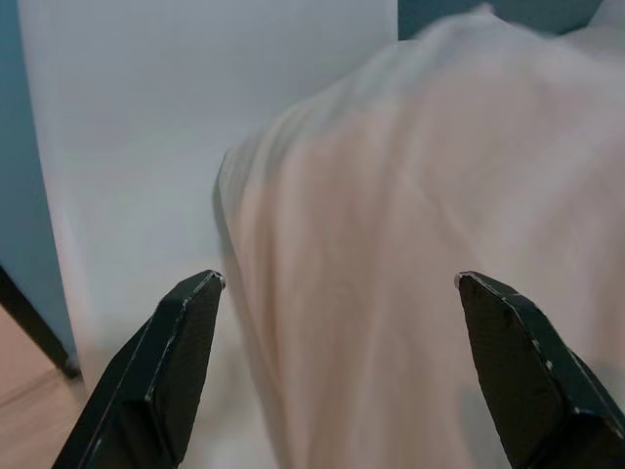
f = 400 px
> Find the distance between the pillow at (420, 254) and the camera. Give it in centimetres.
roughly 19.0 cm
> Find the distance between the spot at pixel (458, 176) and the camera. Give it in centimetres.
roughly 20.9 cm
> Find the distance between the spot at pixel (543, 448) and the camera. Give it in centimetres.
roughly 7.4 cm
